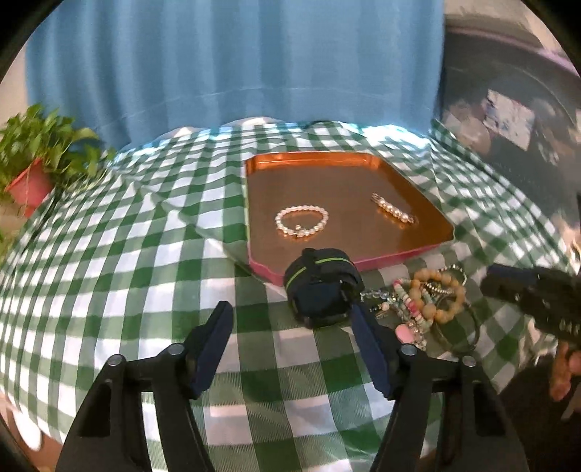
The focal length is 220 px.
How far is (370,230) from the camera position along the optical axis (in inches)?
10.12

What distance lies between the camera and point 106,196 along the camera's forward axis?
31.8 cm

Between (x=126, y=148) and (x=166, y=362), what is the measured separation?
64.0cm

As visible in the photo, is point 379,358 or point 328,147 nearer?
point 379,358

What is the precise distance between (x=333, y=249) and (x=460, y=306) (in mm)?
156

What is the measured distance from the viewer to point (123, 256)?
0.717 ft

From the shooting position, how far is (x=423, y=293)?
0.183m

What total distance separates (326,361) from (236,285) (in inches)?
4.03

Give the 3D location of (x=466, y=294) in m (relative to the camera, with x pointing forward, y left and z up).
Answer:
(0.186, -0.193, -0.053)

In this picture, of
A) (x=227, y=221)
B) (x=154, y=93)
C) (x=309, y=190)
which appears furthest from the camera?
(x=154, y=93)

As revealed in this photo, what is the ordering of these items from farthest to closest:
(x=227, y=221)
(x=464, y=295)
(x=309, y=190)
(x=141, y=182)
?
(x=141, y=182) → (x=309, y=190) → (x=227, y=221) → (x=464, y=295)

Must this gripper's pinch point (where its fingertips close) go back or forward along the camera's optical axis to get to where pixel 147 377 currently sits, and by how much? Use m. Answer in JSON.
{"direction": "back", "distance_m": 0.073}

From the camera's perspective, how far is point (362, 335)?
9.2cm

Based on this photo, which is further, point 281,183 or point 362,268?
point 281,183

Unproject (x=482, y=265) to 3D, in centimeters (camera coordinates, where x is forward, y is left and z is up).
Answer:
(20.7, -24.5, -2.6)

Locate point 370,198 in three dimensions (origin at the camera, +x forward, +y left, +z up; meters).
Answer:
(0.308, -0.117, 0.070)

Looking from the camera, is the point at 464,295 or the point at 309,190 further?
the point at 309,190

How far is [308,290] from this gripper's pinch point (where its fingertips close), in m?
0.016

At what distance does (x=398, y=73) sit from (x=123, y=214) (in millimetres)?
691

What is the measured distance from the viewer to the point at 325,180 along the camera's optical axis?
337 millimetres

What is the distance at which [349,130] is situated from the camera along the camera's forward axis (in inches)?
20.12

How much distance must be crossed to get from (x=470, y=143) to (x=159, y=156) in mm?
850

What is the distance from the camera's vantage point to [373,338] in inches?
3.16

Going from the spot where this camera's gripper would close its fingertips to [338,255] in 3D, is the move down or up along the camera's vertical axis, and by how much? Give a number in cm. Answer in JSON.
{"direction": "up", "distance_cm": 2.8}

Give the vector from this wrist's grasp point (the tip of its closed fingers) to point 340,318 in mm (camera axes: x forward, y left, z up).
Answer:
(31, -38, -21)

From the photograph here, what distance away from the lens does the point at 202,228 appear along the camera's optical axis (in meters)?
0.245

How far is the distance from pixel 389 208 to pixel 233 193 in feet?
0.698
